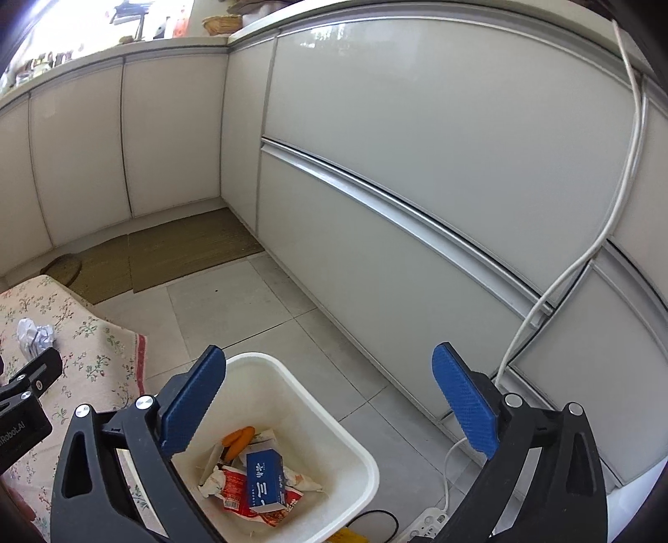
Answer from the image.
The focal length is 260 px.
Operator: Can you tell how far the surface at <293, 108> is from the camera in millimetres? Return JSON.
Robot: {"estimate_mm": 470}
Operator: Between the surface at <383, 358> and the surface at <464, 175>, which is further from where the shot was taken? Return JSON.
Robot: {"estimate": "surface at <383, 358>"}
Operator: Tell me the distance from the camera to the surface at <381, 269>. Report lengths in millimetres. Return JSON.
Robot: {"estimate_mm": 426}
Operator: Which is farther away in this picture, the surface at <264, 392> or the surface at <284, 218>? Return JSON.
Robot: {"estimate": "surface at <284, 218>"}
